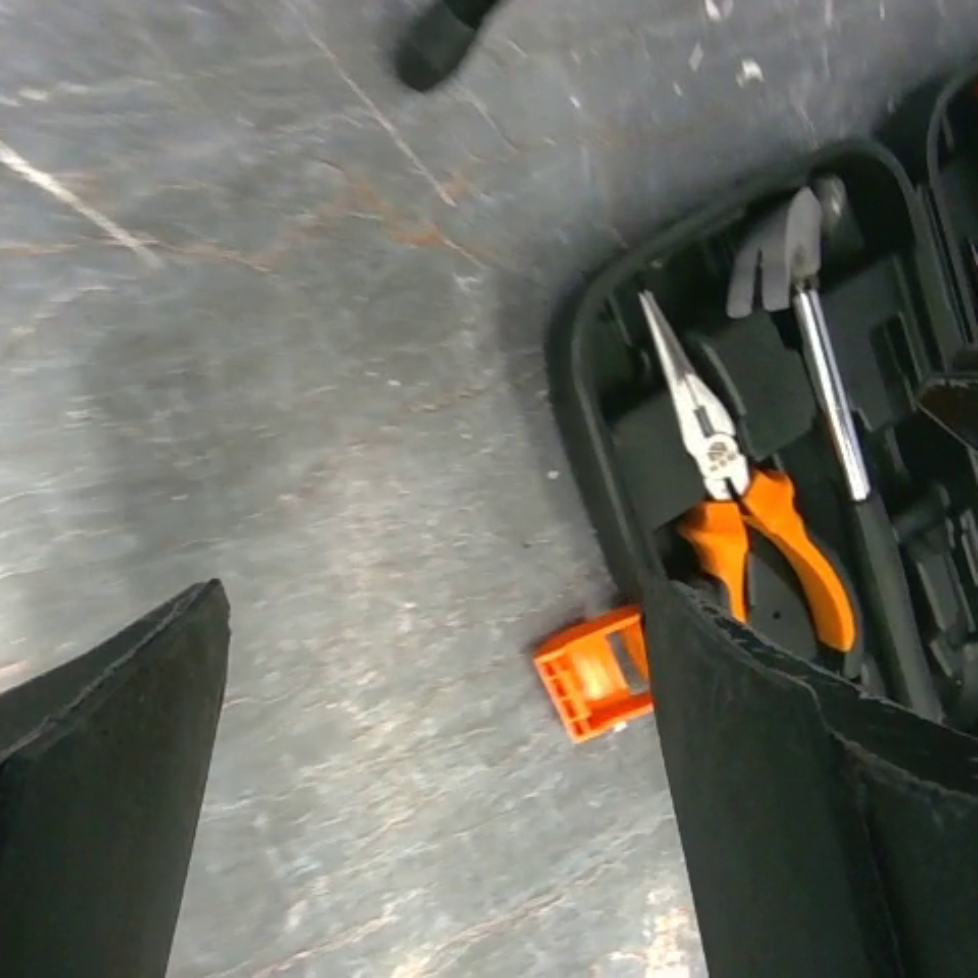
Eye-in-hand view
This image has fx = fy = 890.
Suppose the orange-handled pliers at <748, 504> gets carried past the orange latch at <587, 657> to its far side. Would it go right or left across the image?
1) right 2) left
2
Someone sharing the camera's viewpoint is told to glance toward the black case at <899, 280>. With 12 o'clock straight ahead, should they glance nearer 9 o'clock or 3 o'clock?
1) 9 o'clock 2) 3 o'clock
2
Pulling the orange-handled pliers at <748, 504> to centre it in the picture: is the leading edge its right or left side?
1) right 2) left
2
Measuring the gap starting at the orange latch at <587, 657> and ending at the gripper, which direction would the ruler point, from the camera's view, left or right?
1) right 2) left
2
Where should a highlight box go to cover the black case at <899, 280>, right or left?
1) right 2) left
1
